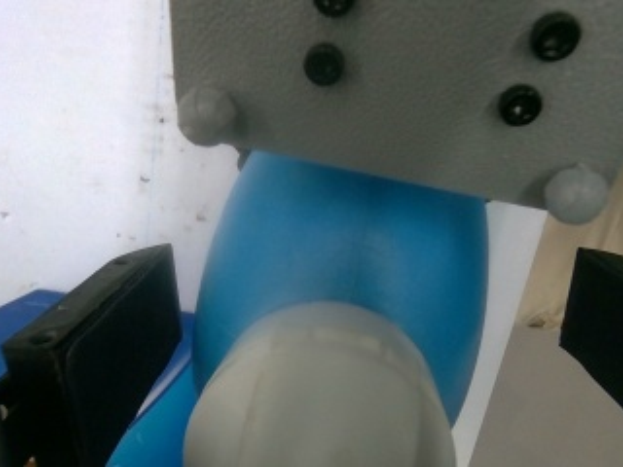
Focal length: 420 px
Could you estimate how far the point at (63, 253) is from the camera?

0.345 meters

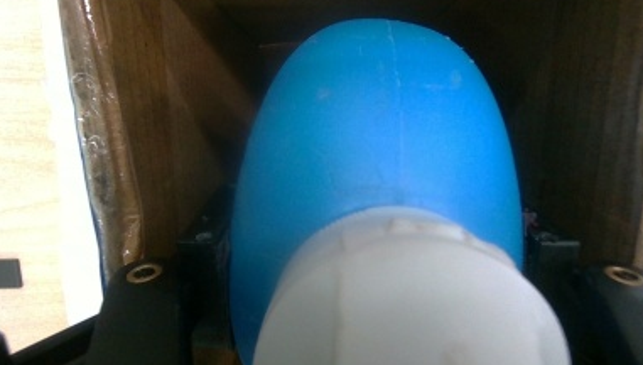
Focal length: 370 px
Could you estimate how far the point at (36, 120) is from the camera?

0.238 meters

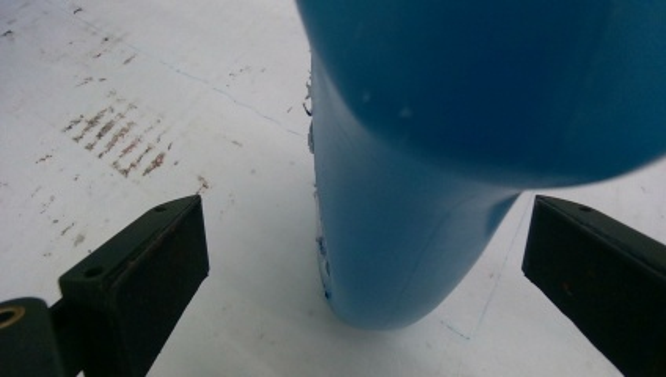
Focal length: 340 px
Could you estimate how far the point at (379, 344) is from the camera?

0.150 meters

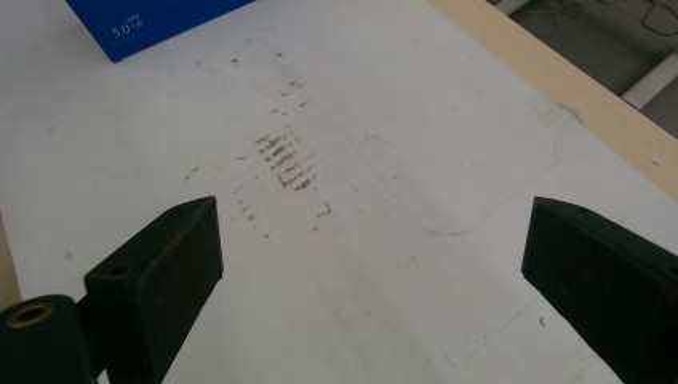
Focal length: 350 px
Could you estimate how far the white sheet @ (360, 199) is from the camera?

0.313 meters

